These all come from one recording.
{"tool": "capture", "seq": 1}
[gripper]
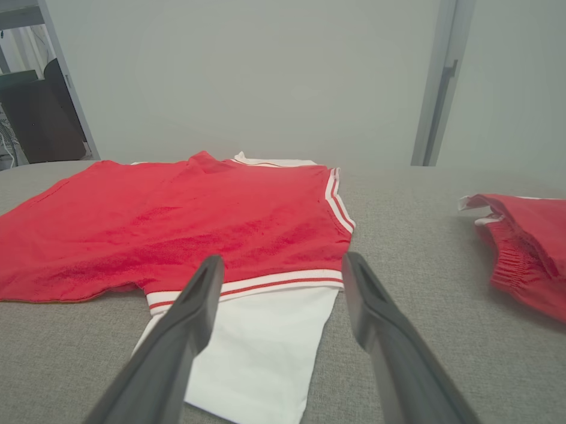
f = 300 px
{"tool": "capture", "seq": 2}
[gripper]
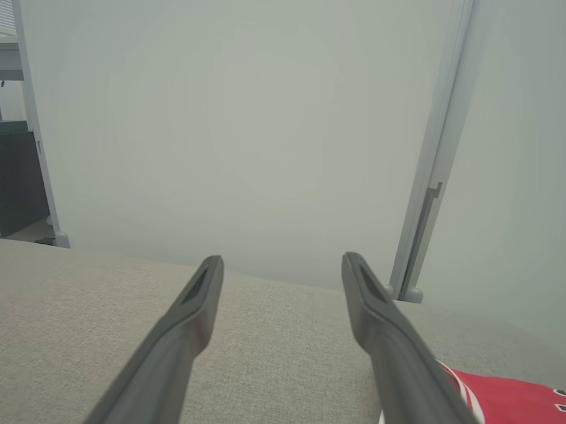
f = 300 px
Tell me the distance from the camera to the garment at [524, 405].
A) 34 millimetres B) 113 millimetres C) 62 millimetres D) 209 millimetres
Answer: D
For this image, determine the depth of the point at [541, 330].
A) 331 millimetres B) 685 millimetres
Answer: B
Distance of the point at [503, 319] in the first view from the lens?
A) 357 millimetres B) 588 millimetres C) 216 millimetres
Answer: C
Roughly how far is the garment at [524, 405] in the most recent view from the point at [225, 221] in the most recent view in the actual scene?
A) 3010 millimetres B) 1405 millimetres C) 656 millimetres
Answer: C
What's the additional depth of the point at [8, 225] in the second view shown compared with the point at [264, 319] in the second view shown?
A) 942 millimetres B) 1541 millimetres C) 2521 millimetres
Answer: A
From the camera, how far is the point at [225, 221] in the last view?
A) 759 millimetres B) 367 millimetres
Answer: A
